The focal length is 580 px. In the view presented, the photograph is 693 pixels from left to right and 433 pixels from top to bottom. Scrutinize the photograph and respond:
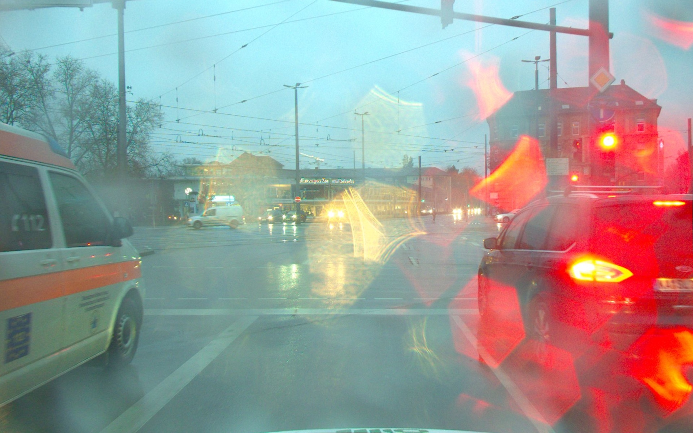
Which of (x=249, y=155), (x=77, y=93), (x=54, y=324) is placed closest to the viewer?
(x=54, y=324)

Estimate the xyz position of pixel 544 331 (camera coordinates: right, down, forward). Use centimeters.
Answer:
(170, 100, 516)

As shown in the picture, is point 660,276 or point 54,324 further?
point 660,276

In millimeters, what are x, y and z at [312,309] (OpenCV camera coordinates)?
(-626, 1455, 9214)

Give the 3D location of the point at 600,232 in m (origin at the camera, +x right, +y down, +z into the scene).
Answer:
(2.18, 0.16, 5.12)

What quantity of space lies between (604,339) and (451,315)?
4.04m

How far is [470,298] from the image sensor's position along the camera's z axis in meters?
10.5

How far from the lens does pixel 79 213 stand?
15.3ft

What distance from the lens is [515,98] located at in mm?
13434

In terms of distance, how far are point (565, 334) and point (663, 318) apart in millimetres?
796

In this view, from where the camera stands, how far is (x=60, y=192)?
4427 millimetres

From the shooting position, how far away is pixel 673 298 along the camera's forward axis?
4.88 metres

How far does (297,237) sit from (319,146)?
9.24 meters

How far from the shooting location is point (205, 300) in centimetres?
1018

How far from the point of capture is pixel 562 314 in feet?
17.0

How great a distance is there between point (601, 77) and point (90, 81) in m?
11.2

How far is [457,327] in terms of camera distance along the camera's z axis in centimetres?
789

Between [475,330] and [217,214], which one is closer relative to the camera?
[475,330]

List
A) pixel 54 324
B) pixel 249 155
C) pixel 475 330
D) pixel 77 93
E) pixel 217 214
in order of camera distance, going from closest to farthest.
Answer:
pixel 54 324 < pixel 475 330 < pixel 77 93 < pixel 217 214 < pixel 249 155

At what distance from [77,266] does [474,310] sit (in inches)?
254

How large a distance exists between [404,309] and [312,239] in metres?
51.6

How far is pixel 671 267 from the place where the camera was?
4950 mm
